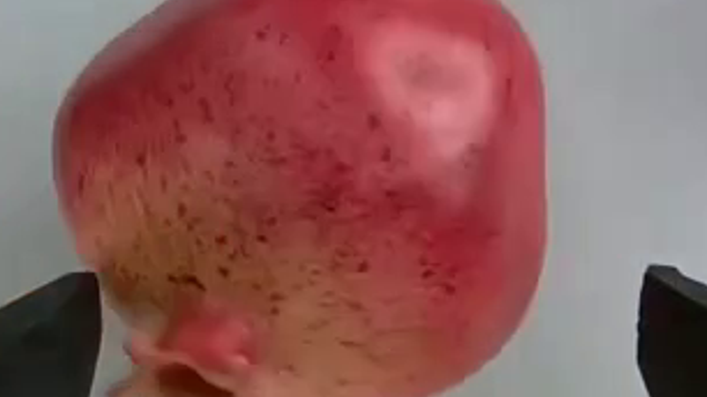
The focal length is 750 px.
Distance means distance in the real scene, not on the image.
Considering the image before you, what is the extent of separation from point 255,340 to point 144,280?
17 millimetres

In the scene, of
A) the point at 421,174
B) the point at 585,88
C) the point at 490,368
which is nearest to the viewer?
the point at 421,174

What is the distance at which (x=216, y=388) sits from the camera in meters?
0.109

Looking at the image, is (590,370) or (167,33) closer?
(167,33)

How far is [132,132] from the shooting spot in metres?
0.098

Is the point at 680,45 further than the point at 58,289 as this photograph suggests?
Yes

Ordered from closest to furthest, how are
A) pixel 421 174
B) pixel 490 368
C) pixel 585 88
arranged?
pixel 421 174 → pixel 490 368 → pixel 585 88

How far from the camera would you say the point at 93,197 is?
4.03 inches

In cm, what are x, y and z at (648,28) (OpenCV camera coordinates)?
(7.3, -4.2, 19.1)

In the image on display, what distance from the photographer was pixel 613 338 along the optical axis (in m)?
0.170

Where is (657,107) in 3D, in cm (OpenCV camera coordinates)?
(7.3, -2.2, 18.6)

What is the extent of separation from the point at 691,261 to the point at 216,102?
0.421ft

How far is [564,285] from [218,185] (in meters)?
0.103

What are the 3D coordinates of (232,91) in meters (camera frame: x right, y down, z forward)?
(-0.015, -0.013, 0.093)

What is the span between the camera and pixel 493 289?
10.6cm

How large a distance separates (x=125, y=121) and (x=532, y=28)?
0.120 meters

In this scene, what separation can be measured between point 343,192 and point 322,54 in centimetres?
1.7

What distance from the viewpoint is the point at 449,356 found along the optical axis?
10.7 centimetres

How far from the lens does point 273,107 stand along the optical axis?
92 mm

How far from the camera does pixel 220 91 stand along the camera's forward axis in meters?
0.093

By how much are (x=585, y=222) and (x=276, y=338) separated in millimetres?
100

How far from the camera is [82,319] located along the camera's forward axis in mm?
97

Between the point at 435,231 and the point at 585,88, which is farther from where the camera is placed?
the point at 585,88
